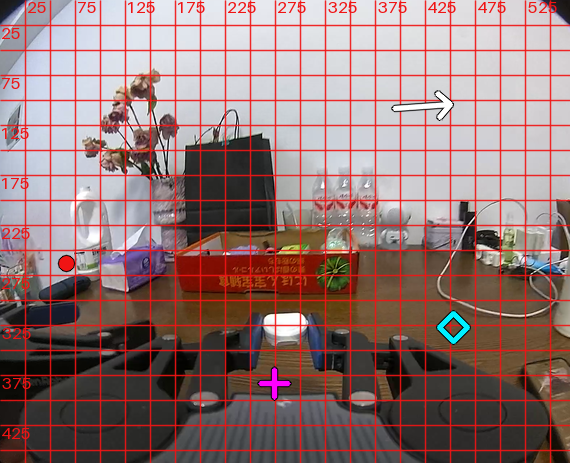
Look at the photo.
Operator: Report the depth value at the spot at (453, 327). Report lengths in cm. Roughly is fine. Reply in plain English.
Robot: Around 28 cm.
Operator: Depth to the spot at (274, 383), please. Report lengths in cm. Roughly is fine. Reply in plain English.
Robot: About 23 cm.
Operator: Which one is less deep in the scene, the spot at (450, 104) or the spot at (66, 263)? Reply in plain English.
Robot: The spot at (450, 104) is closer.
